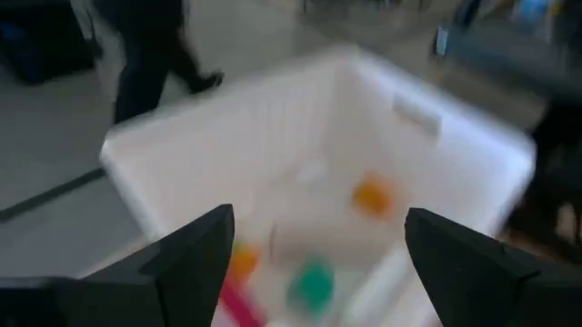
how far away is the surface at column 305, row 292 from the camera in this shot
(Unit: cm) 39.6
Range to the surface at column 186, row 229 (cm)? 8.3
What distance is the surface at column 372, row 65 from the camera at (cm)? 43.7
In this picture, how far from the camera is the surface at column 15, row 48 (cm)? 184.6
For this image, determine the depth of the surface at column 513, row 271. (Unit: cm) 6.1
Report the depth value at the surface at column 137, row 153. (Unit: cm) 30.1
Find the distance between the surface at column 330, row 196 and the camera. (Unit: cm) 54.2
